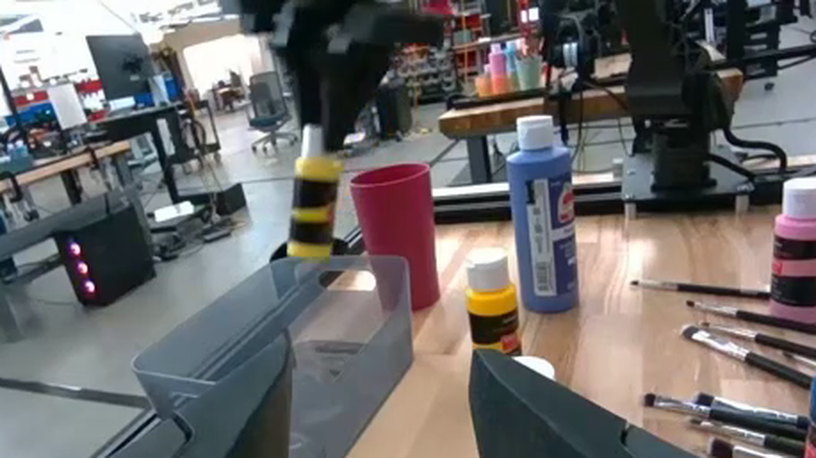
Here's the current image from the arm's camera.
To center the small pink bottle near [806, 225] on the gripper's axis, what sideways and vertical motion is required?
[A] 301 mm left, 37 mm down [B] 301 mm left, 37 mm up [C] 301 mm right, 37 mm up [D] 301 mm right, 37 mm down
[D] 301 mm right, 37 mm down
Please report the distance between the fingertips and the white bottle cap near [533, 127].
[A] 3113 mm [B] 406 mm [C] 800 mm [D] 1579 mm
[B] 406 mm
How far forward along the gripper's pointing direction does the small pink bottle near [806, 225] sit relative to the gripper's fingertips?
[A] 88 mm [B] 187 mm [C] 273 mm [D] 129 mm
[C] 273 mm
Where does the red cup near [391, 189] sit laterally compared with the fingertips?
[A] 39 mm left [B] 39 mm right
[B] 39 mm right
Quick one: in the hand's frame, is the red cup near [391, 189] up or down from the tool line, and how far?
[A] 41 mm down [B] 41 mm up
[A] 41 mm down
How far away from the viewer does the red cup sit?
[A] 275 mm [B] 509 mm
[B] 509 mm
